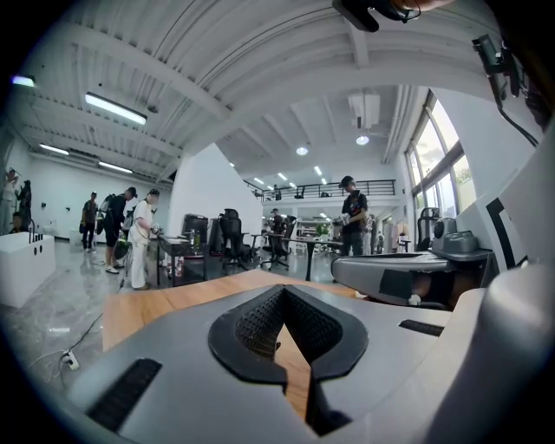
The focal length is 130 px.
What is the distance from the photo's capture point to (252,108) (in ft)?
4.56

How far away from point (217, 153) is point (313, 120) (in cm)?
422.0

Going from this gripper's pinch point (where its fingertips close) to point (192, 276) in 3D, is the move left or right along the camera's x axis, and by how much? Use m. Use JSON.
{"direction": "left", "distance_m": 1.289}

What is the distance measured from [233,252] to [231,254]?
0.06 m

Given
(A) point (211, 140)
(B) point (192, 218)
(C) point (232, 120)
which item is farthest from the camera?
(B) point (192, 218)

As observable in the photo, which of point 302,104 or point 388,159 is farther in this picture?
point 388,159

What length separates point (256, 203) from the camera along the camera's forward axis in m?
5.64

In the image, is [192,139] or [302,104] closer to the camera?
[192,139]

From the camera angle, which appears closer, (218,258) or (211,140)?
(211,140)

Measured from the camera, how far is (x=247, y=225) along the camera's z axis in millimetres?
4944

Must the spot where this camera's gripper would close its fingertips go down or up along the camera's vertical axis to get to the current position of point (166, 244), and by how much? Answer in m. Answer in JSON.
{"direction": "down", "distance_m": 0.234}

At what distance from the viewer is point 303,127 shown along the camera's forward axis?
506.5 centimetres

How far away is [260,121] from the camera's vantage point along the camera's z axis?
5001 mm

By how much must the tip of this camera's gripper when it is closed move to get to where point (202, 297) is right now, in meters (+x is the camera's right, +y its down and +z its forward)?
(-0.365, 0.304, 0.390)

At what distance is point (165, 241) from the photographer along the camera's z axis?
135.4cm

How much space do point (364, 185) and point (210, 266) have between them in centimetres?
709.6

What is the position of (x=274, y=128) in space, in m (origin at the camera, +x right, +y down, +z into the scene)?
(-0.255, -4.297, 5.365)

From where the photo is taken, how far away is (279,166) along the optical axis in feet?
24.58

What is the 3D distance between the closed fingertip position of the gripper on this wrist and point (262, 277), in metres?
0.89

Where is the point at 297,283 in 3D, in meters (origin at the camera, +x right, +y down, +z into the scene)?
(0.122, 0.425, 0.832)

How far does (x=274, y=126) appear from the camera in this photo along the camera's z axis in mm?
5162

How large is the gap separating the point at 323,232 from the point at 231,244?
1449mm

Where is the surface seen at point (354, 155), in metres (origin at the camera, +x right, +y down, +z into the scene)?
(3.880, -3.404, 5.887)

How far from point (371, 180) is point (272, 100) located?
20.198 feet

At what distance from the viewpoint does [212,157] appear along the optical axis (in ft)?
11.10

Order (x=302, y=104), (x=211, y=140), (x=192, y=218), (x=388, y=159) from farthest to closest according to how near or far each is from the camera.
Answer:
(x=388, y=159) > (x=302, y=104) > (x=192, y=218) > (x=211, y=140)

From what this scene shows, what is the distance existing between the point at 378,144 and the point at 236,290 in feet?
24.99
